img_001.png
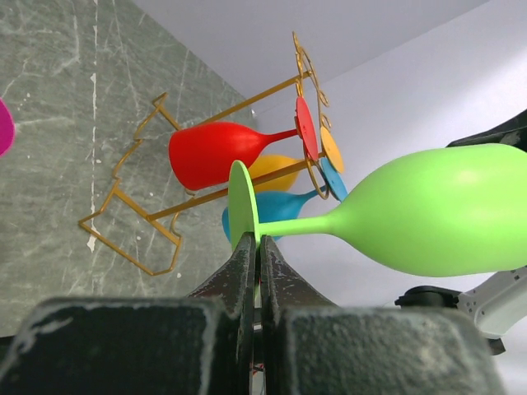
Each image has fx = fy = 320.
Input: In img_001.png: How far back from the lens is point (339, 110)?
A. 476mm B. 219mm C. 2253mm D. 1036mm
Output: D. 1036mm
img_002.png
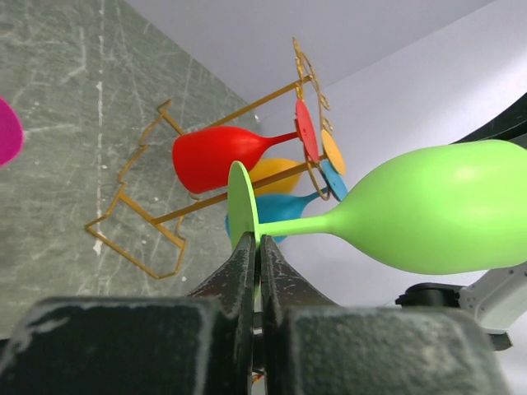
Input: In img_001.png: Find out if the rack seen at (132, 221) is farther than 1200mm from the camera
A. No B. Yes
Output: A. No
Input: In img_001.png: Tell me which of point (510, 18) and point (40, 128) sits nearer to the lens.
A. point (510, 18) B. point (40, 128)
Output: B. point (40, 128)
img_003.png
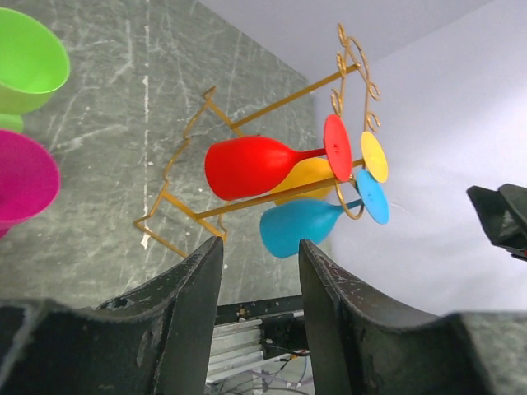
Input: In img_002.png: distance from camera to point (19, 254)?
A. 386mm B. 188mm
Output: A. 386mm
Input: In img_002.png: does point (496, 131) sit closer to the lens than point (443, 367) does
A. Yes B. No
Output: B. No
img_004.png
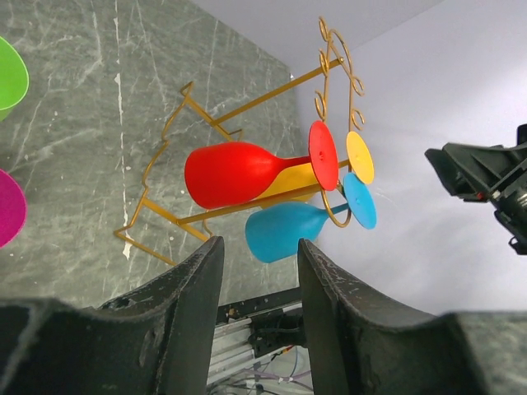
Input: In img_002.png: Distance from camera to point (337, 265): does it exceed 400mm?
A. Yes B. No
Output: A. Yes
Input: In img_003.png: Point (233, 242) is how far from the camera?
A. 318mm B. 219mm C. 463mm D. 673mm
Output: D. 673mm
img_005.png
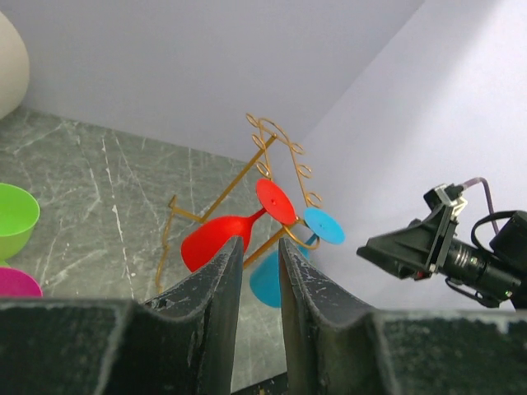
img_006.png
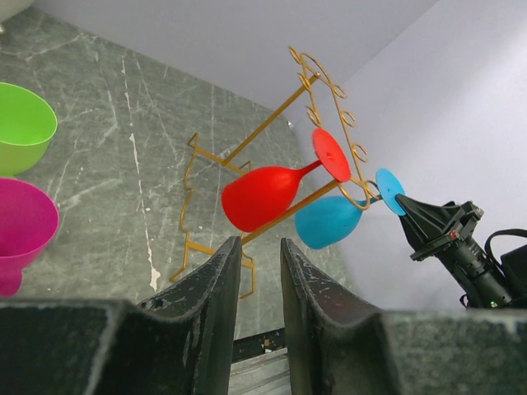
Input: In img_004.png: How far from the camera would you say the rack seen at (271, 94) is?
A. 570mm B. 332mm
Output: A. 570mm
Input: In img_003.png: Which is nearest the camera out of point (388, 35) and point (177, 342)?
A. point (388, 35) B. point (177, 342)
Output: B. point (177, 342)
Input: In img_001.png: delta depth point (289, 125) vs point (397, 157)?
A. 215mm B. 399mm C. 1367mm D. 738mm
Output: A. 215mm
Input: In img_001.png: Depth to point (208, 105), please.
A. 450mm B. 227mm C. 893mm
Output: C. 893mm
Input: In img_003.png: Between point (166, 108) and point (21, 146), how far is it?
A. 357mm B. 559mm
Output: A. 357mm
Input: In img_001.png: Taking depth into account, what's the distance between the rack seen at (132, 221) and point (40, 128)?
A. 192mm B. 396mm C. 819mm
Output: A. 192mm
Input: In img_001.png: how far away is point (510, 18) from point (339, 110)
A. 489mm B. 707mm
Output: A. 489mm
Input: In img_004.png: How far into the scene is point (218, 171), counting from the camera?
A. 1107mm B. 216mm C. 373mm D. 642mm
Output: C. 373mm
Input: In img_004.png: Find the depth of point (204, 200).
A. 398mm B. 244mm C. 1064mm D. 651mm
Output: A. 398mm
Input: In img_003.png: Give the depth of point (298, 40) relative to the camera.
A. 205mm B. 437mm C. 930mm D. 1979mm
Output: C. 930mm
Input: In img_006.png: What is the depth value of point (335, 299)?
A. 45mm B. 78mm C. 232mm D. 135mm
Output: B. 78mm
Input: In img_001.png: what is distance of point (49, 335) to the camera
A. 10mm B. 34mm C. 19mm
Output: B. 34mm
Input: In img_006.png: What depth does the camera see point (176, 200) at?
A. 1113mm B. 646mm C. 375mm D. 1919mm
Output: B. 646mm
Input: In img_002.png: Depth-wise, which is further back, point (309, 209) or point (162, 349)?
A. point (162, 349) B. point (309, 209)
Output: B. point (309, 209)
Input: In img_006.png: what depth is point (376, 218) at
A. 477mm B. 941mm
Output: B. 941mm
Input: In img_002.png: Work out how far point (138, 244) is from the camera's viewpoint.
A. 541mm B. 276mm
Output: A. 541mm
